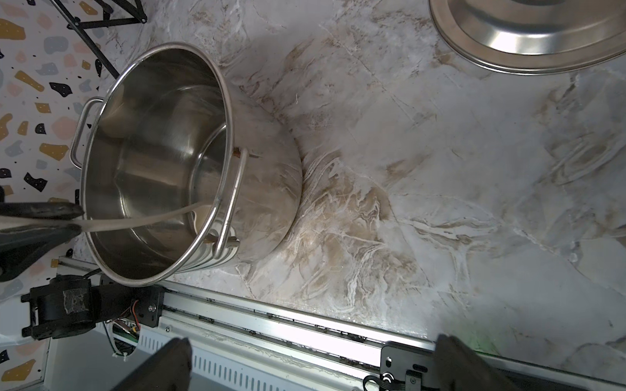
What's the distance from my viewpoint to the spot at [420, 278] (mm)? 309 millimetres.
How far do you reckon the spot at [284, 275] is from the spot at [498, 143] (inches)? 12.6 inches.
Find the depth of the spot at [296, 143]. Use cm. 41.1 centimetres.
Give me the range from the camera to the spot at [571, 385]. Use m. 0.240 metres.
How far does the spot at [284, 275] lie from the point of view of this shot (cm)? 38.9 centimetres.
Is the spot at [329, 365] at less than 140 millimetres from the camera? No.
